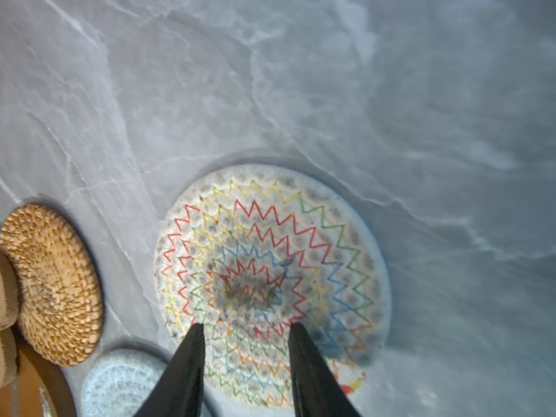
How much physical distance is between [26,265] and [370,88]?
0.23 meters

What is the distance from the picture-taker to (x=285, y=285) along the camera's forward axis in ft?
0.33

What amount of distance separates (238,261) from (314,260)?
1.28 inches

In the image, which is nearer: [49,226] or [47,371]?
[49,226]

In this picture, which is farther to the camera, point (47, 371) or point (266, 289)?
point (47, 371)

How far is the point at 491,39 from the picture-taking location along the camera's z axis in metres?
0.07

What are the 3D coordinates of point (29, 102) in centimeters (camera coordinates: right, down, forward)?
(-15.6, -6.2, 12.8)

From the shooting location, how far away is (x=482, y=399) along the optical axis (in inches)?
3.60

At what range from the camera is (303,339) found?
84mm

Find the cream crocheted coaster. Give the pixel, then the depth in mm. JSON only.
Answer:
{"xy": [272, 259], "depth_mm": 100}

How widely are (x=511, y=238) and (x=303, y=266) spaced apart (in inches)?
2.57

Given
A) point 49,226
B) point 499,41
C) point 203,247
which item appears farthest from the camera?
point 49,226

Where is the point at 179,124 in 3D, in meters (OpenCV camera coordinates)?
(-0.046, -0.037, 0.104)

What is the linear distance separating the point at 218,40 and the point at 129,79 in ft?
0.17

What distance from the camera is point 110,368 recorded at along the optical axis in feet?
0.44

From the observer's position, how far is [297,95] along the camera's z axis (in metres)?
0.09

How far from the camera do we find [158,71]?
103 millimetres

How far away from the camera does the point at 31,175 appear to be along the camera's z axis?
13.7 centimetres
